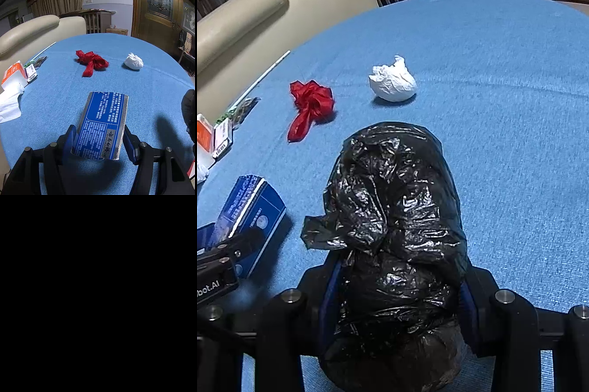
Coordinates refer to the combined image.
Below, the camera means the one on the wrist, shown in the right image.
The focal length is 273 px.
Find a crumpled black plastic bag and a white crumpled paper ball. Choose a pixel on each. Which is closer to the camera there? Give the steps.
Crumpled black plastic bag: at (394, 241), depth ≈ 10.1 cm
White crumpled paper ball: at (393, 82), depth ≈ 28.8 cm
Compare the depths: 10.1 < 28.8
Answer: crumpled black plastic bag
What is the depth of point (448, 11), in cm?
48.8
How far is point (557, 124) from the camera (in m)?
0.214
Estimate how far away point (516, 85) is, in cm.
26.7
